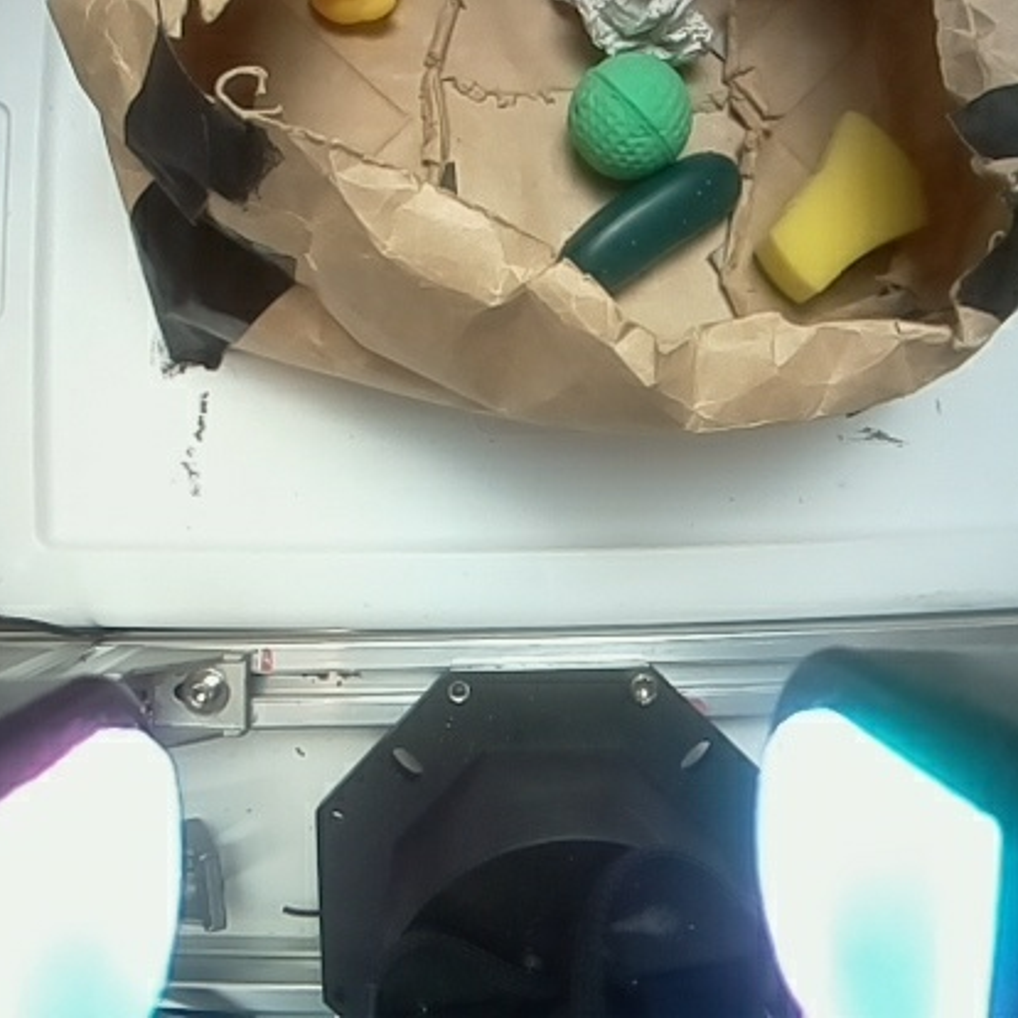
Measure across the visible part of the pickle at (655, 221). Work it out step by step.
Actual span ≈ 2.6 cm
Edge pixels: (632, 186), (675, 252)
Apparent span = √((675 - 632)² + (252 - 186)²) = 79 px
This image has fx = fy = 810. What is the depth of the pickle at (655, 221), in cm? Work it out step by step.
Distance = focal length × actual span / apparent span = 810 × 2.6 / 79 = 26.7 cm
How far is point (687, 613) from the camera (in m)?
0.258
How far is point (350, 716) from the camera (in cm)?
26.0
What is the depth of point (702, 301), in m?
0.276
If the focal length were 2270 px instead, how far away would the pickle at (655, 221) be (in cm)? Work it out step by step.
Distance = focal length × actual span / apparent span = 2270 × 2.6 / 79 = 74.7 cm
